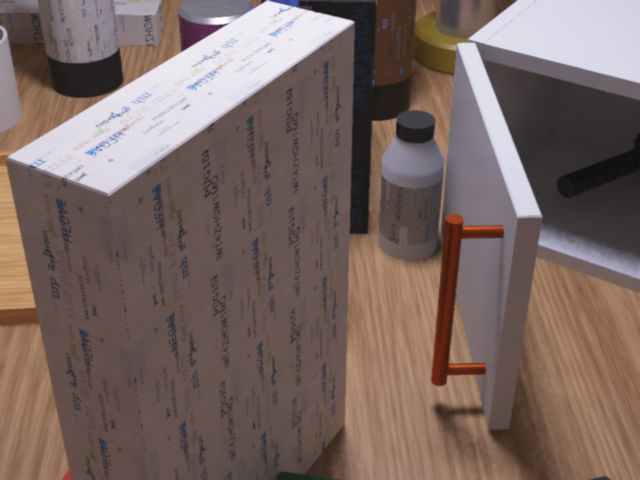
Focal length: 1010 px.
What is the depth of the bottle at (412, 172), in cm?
83.4
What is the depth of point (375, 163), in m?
0.948
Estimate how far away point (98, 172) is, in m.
0.387
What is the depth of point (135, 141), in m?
0.407
